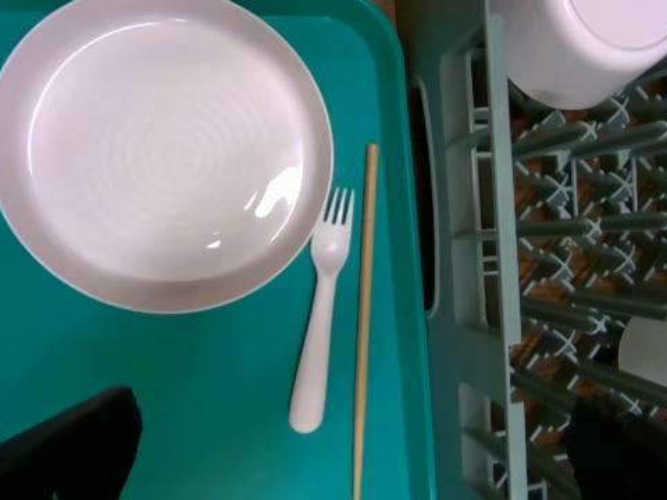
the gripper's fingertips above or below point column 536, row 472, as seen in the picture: Above
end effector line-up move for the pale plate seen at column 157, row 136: Left by 0.118 meters and up by 0.015 meters
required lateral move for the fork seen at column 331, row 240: Left
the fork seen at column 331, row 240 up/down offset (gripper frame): Down by 0.050 meters
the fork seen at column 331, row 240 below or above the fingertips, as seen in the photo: Above
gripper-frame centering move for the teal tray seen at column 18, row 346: Left by 0.195 meters and down by 0.092 meters
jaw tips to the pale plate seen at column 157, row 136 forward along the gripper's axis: 0.201 meters
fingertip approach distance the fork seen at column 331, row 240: 0.194 meters
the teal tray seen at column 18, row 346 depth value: 0.259 meters
